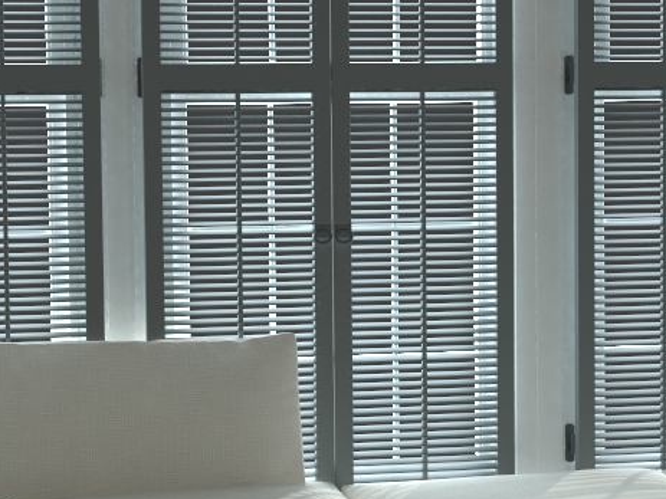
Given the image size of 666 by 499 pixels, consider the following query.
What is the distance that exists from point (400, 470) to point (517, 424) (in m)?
0.32

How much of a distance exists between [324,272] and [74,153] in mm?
634

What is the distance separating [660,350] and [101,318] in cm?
133

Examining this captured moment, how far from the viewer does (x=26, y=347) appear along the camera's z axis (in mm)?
2735

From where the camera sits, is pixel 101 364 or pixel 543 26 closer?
pixel 101 364

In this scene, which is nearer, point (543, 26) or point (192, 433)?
point (192, 433)

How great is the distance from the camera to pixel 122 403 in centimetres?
271

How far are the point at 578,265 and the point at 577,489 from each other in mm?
562

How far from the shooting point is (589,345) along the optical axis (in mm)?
3105

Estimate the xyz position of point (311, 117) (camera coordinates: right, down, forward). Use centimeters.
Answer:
(-5, -30, 292)

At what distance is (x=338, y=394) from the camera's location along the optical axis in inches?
117

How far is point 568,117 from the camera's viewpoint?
3.12 m

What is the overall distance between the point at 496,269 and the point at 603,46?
582 millimetres

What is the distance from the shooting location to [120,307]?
289cm

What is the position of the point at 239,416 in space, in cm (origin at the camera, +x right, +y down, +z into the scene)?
(-20, 36, 276)

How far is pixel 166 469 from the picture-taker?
272cm

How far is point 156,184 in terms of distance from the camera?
9.30ft

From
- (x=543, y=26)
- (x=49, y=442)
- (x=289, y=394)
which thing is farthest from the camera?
(x=543, y=26)

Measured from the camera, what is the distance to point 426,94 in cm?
308

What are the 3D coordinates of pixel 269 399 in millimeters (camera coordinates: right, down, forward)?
(-140, 328, 2803)

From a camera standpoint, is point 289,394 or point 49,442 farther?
point 289,394

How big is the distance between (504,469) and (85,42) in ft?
4.55

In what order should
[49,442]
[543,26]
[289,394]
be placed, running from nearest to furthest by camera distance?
[49,442] → [289,394] → [543,26]
